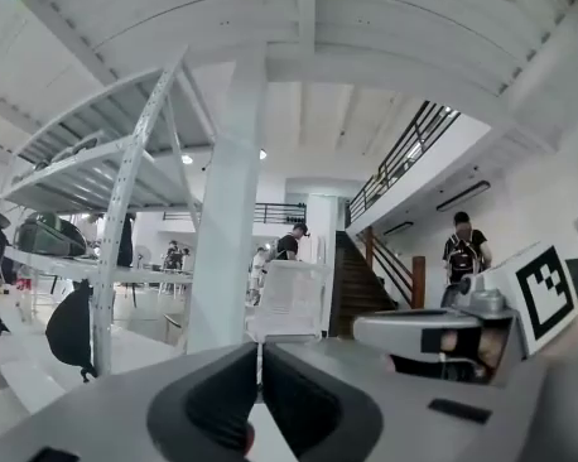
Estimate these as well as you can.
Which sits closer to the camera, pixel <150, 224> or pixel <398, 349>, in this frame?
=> Going with pixel <398, 349>.
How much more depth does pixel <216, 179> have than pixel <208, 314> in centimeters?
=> 15.6 centimeters more distance.
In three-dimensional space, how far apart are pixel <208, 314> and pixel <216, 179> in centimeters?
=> Looks like 65.9 centimeters.
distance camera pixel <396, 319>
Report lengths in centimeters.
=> 13.5 centimeters from the camera.
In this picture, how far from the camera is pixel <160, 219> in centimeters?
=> Pixel <160, 219> sits about 510.8 centimeters away.
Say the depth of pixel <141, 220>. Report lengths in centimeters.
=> Maybe 500.4 centimeters.
